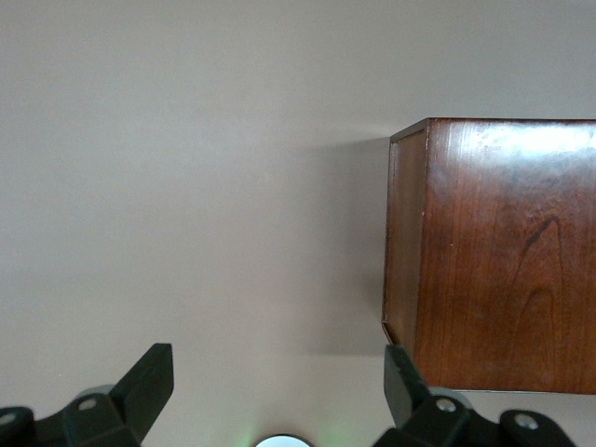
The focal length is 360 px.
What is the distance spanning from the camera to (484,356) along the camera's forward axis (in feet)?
1.494

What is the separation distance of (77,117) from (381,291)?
2.078 feet

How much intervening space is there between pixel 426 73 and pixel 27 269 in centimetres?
81.7

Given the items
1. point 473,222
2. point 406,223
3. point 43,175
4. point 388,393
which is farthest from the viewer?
point 43,175

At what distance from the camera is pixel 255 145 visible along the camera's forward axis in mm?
638

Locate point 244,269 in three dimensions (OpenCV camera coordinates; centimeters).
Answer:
(-10.5, 7.8, 67.0)

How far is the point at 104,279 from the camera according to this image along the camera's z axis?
0.681m

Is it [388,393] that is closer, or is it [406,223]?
[388,393]

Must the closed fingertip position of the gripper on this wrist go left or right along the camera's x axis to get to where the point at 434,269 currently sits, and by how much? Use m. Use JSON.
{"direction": "right", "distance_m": 0.175}

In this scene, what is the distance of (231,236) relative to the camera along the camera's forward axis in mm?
662

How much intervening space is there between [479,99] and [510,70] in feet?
0.228

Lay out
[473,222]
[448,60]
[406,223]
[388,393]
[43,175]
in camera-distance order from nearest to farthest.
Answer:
[388,393], [473,222], [406,223], [448,60], [43,175]

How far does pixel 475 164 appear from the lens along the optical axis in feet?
1.396

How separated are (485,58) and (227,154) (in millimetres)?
472

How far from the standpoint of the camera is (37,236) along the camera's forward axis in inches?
26.49

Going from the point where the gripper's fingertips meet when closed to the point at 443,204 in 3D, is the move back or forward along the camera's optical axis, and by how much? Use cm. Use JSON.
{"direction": "forward", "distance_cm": 26.8}

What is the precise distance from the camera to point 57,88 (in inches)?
24.99

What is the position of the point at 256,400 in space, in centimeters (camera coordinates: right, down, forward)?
(-8.7, 34.0, 70.5)

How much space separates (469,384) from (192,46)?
674 mm

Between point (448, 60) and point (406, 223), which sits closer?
point (406, 223)

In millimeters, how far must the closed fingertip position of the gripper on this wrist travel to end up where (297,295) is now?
513

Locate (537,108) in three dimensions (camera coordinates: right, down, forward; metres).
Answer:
(0.408, -0.205, 0.616)

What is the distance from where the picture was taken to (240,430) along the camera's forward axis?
2.347 feet

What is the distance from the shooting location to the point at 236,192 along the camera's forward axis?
651mm

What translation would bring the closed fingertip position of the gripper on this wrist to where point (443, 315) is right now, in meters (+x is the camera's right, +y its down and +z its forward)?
(0.189, 0.048, 0.286)

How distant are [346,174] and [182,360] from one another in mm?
474

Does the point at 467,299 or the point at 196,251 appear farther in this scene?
the point at 196,251
